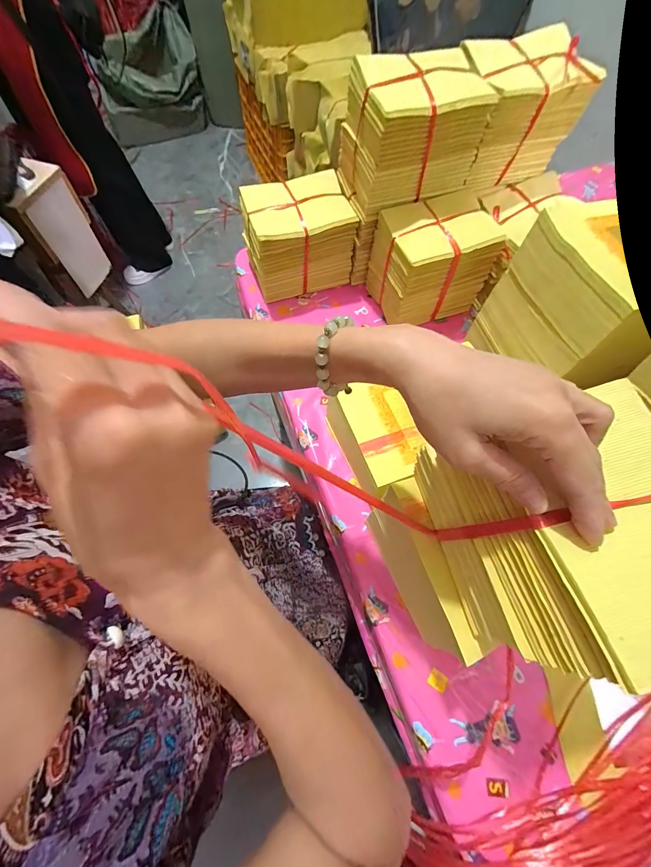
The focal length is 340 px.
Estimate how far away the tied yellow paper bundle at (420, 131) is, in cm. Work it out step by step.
Opposite edges: (375, 53), (375, 214)
True size ≈ 22.8 cm
Size in the image = 214 - 53 = 161 px
Depth = focal length * true size / size in the image = 340 * 22.8 / 161 = 48.1 cm
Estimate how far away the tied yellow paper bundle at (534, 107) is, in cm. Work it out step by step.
Opposite edges: (532, 30), (532, 176)
True size ≈ 21.8 cm
Size in the image = 176 - 30 = 146 px
Depth = focal length * true size / size in the image = 340 * 21.8 / 146 = 50.8 cm
